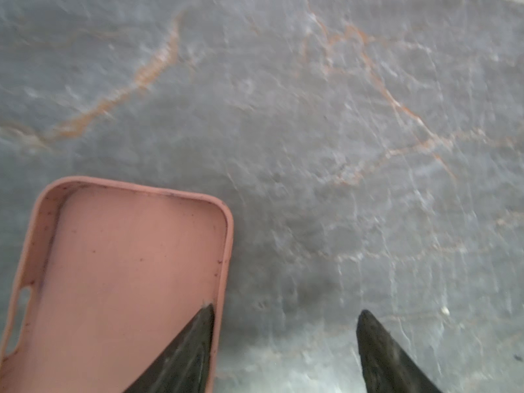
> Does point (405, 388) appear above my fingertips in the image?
No
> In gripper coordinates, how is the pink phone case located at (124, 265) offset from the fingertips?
Left: 0.065 metres, then up: 0.022 metres, then forward: 0.009 metres
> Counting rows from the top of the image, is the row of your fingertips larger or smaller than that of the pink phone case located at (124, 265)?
Larger
